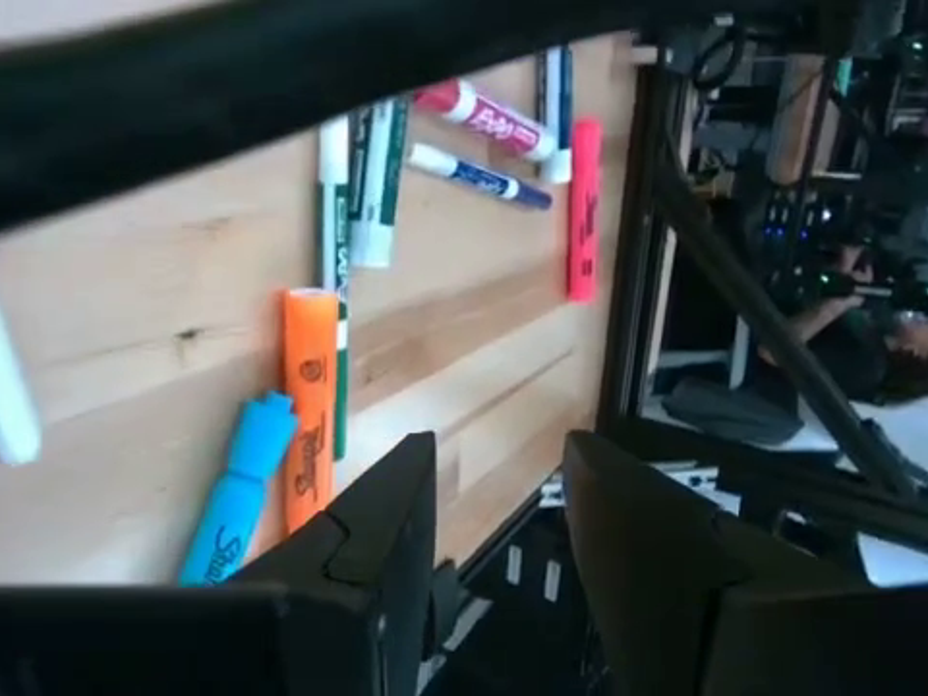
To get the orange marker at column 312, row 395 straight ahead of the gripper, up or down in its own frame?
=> down
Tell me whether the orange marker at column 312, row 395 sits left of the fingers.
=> Yep
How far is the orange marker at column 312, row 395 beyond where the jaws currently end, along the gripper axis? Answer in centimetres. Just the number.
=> 10.7
